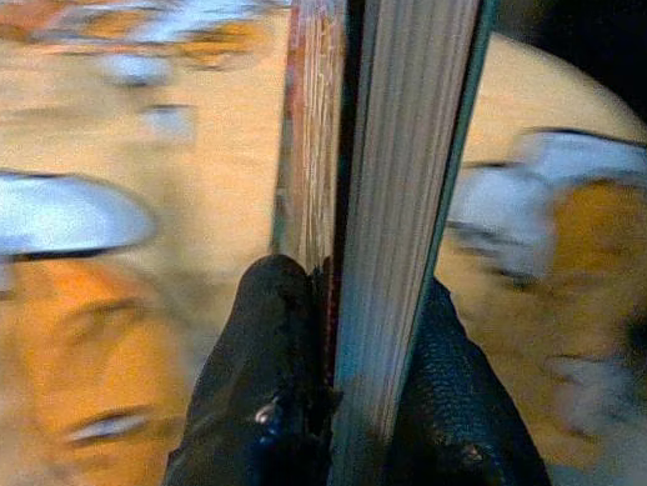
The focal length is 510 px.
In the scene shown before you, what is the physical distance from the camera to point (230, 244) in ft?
1.207

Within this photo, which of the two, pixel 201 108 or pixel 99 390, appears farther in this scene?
pixel 201 108

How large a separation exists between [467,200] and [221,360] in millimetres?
404

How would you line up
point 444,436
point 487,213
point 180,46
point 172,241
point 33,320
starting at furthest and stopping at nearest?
1. point 180,46
2. point 487,213
3. point 172,241
4. point 33,320
5. point 444,436

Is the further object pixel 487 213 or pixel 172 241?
pixel 487 213

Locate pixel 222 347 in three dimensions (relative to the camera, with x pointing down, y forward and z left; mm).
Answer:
(15, 70, 14)

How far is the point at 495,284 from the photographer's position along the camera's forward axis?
0.461 m

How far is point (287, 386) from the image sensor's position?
0.060m

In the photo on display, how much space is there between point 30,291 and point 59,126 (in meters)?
0.193

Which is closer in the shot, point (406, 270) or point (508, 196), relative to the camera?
point (406, 270)

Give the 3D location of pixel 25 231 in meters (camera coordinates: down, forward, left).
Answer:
(-0.007, 0.296, 0.182)

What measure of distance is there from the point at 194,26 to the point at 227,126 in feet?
0.882

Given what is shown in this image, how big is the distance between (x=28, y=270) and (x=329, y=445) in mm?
283

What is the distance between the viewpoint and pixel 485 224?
1.466ft

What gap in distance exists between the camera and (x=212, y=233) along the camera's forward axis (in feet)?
1.213

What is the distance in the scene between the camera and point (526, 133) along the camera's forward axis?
0.474 meters

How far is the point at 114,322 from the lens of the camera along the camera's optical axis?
0.302m

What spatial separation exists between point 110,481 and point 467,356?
0.283 m

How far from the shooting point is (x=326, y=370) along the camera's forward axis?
0.066m

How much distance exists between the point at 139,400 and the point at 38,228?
0.401 ft

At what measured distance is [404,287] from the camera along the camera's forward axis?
0.200 feet

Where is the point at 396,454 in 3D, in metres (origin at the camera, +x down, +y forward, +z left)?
(0.027, 0.067, -0.009)

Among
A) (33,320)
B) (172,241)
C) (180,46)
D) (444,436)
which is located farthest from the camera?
(180,46)
